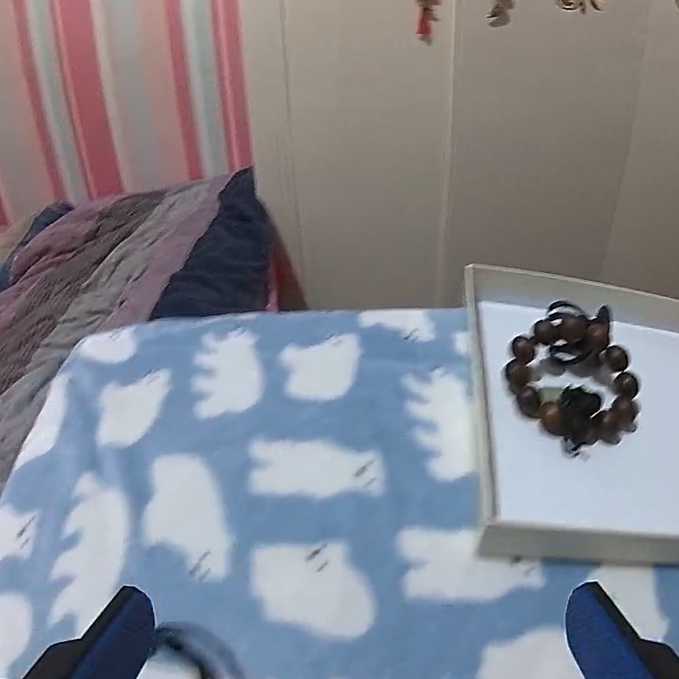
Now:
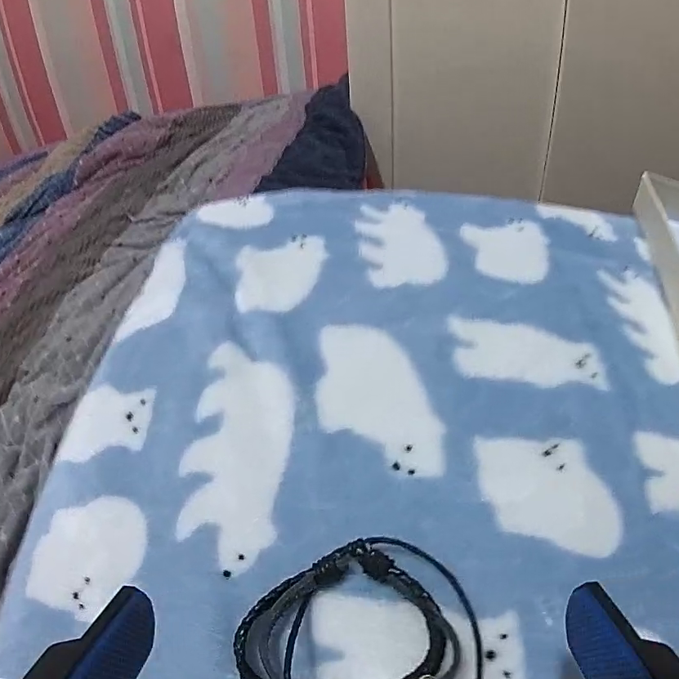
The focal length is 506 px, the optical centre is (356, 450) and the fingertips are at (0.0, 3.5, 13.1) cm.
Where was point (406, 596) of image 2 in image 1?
[195, 665]
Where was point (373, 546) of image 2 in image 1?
[175, 628]
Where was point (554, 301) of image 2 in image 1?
[350, 414]
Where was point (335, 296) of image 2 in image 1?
[168, 429]
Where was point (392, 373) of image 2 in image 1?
[201, 494]
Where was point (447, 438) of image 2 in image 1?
[234, 546]
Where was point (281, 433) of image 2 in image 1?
[119, 546]
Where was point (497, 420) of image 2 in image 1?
[275, 530]
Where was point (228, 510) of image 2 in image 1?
[82, 603]
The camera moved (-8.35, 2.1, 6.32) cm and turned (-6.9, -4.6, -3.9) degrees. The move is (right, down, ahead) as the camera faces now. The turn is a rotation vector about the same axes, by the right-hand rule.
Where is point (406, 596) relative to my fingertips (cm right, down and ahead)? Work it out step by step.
In image 1: (195, 665)
Lens distortion: too large to triangulate
Depth ≈ 17.0 cm
Right of the camera = (x − centre x) × depth / focal length = (406 − 356) × 17.0 / 506 = 1.7 cm
Down from the camera = (y − centre y) × depth / focal length = (596 − 450) × 17.0 / 506 = 4.9 cm
Offset = (right, down, depth) − fingertips = (1.7, 4.9, 17.0) − (0.0, 3.5, 13.1) = (1.7, 1.4, 3.9) cm
Is that point where the fingertips would close? no
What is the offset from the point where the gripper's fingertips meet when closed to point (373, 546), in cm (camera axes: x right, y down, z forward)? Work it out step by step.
In image 1: (175, 628)
Lens distortion: too large to triangulate
Depth ≈ 18.3 cm
Right of the camera = (x − centre x) × depth / focal length = (373 − 356) × 18.3 / 506 = 0.6 cm
Down from the camera = (y − centre y) × depth / focal length = (546 − 450) × 18.3 / 506 = 3.5 cm
Offset = (right, down, depth) − fingertips = (0.6, 3.5, 18.3) − (0.0, 3.5, 13.1) = (0.6, 0.0, 5.2) cm
Is that point where the fingertips would close? no
